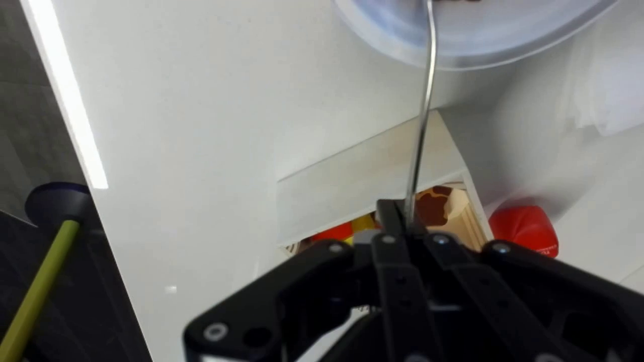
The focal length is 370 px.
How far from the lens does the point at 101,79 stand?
226 millimetres

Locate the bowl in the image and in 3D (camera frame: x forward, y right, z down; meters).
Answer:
(483,46), at (0.148, 0.063, -0.055)

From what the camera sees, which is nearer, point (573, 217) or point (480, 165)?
point (480, 165)

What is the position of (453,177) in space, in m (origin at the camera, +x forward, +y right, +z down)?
(0.215, 0.075, -0.003)

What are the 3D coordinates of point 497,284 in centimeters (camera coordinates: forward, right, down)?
(9.6, 4.5, 2.7)

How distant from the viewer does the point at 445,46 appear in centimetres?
14.9

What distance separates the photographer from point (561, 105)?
10.37 inches

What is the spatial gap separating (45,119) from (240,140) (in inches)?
54.30

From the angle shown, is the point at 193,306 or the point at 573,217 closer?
the point at 573,217

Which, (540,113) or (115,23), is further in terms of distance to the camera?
(540,113)

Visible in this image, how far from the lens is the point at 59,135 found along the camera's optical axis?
4.385ft

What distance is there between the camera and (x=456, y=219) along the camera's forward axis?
13.23 inches

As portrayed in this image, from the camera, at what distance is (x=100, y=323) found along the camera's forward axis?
7.466 ft

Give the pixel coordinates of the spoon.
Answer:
(427, 95)

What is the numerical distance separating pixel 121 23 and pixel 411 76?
173 millimetres

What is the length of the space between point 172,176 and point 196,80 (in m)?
0.089

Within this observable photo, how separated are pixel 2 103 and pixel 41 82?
0.184m

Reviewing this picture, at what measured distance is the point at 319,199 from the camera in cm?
25.8

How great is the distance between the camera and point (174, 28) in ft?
0.680
